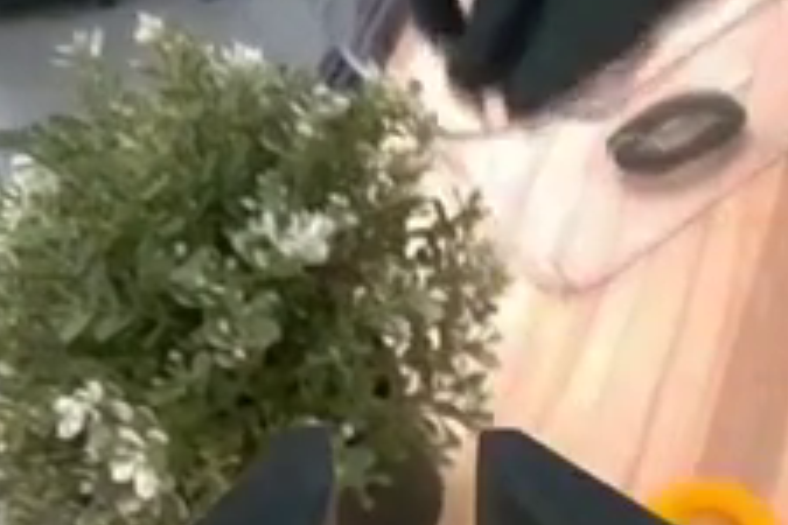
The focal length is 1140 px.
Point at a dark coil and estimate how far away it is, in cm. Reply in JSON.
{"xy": [677, 138], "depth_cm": 51.3}
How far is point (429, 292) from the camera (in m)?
0.34
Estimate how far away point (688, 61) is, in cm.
55.4
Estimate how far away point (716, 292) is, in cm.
46.0
